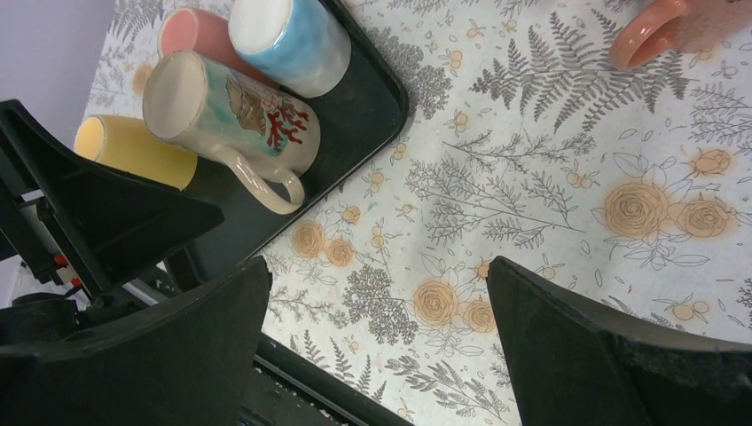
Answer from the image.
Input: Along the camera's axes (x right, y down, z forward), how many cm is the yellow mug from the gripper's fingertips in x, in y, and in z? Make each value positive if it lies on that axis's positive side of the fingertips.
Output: (-27.3, -9.6, 24.5)
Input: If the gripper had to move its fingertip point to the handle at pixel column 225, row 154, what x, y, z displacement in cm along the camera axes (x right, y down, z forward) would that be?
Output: (-12.6, -7.0, 16.6)
